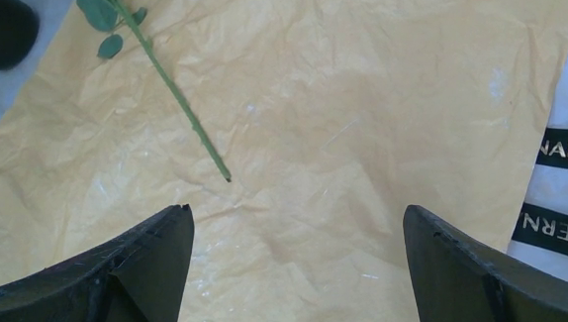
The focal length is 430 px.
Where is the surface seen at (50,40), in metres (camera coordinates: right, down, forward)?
(-0.290, -0.150, 0.541)

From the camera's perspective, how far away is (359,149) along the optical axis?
1.049 feet

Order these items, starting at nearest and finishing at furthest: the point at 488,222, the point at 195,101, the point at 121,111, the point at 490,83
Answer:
the point at 488,222 → the point at 490,83 → the point at 195,101 → the point at 121,111

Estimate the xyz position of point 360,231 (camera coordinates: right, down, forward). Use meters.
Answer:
(0.055, 0.050, 0.304)

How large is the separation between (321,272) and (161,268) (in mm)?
206

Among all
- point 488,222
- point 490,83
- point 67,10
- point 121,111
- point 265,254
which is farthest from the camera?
point 67,10

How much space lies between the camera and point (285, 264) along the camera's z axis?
1.057ft

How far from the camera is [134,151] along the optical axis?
418 mm

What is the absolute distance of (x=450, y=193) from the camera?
28.3 cm

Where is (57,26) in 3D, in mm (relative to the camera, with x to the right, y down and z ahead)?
(-283, -169, 544)

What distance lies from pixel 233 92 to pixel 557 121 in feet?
0.835

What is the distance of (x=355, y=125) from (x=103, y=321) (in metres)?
0.263

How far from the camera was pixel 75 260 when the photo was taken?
98 mm

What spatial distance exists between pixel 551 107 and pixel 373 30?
0.141 metres

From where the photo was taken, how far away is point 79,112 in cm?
47.0

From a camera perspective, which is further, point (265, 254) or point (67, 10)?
point (67, 10)

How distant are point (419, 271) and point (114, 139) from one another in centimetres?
37.3

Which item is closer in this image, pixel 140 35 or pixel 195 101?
pixel 195 101

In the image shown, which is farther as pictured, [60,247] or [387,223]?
[60,247]

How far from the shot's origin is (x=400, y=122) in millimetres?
311

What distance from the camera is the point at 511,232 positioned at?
26.0 centimetres

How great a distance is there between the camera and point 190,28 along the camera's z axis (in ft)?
1.415

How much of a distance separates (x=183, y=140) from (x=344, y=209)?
16.8 cm
